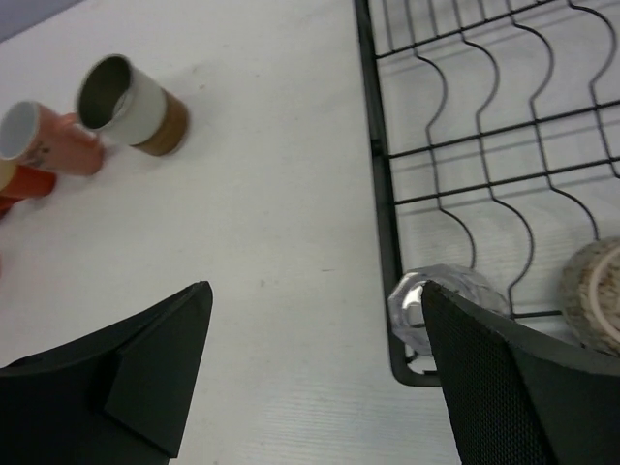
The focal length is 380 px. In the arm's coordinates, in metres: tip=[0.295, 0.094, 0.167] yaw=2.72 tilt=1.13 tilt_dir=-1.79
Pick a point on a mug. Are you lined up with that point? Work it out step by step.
Mug: pixel (42, 139)
Where the gripper would land, going straight down: (397, 302)
Gap right in the picture ≈ -0.335 m
Gap up in the picture ≈ 0.163 m
Picture right, in the arm's axes = (cos(yaw), sin(yaw)) = (cos(2.72), sin(2.72)) = (-0.912, 0.409)
Picture up, in the arm's axes = (-sin(yaw), cos(yaw)) = (-0.409, -0.912)
Move = gap right × picture right + gap up × picture up = -0.335 × (-0.912, 0.409) + 0.163 × (-0.409, -0.912) = (0.239, -0.286) m
New position = tip + move = (0.295, 0.094) + (0.239, -0.286) = (0.534, -0.192) m
Distance to move = √(0.239² + (-0.286)²) = 0.373 m
Lined up (within 0.02 m)? 0.373 ≥ 0.02, so no
